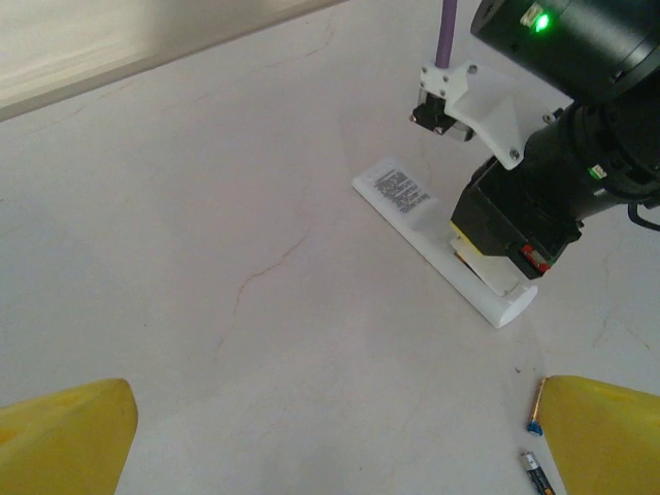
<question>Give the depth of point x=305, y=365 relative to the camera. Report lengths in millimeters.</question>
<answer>311</answer>
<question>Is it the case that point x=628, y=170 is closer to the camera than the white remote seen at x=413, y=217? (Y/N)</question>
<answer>Y</answer>
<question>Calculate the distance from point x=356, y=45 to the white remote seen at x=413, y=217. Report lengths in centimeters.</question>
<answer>24.6</answer>
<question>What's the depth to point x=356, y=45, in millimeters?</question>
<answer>485</answer>
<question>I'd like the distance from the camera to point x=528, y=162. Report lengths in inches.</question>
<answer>9.0</answer>
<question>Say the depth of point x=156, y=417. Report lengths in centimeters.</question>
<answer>29.1</answer>
